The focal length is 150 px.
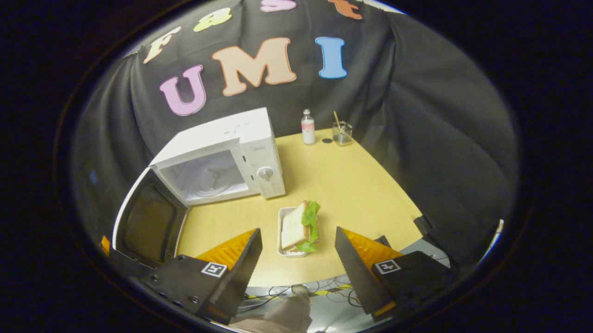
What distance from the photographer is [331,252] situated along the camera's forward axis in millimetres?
320

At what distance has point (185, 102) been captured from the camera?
0.54 meters

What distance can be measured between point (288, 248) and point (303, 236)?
0.243 ft

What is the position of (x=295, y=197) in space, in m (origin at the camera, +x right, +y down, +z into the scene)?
(0.000, 0.102, 0.485)

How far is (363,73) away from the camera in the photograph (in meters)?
0.58

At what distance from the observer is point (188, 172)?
20.73 inches

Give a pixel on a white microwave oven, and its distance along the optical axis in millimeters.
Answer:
(222,159), 621 millimeters

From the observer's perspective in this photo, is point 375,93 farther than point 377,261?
Yes

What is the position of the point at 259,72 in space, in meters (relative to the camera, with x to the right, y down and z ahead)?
(-0.168, -0.518, 0.532)

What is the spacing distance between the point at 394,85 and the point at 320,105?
1.688ft

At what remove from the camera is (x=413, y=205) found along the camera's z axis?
377 mm

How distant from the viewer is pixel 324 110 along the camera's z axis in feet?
2.45

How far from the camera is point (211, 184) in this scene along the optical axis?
506mm

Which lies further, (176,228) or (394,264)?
(176,228)

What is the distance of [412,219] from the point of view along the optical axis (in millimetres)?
337

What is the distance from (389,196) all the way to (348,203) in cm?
15.6

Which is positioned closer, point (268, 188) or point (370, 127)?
point (268, 188)

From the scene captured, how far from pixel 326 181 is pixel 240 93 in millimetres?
612
